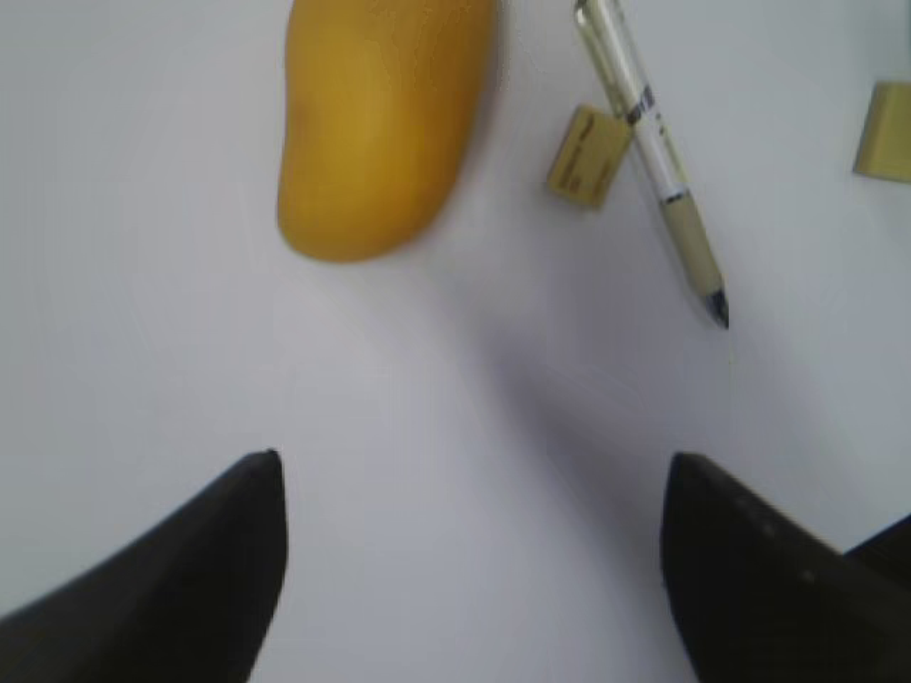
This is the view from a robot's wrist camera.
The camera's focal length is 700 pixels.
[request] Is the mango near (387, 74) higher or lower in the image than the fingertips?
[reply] higher
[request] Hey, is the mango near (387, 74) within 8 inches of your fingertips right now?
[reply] yes
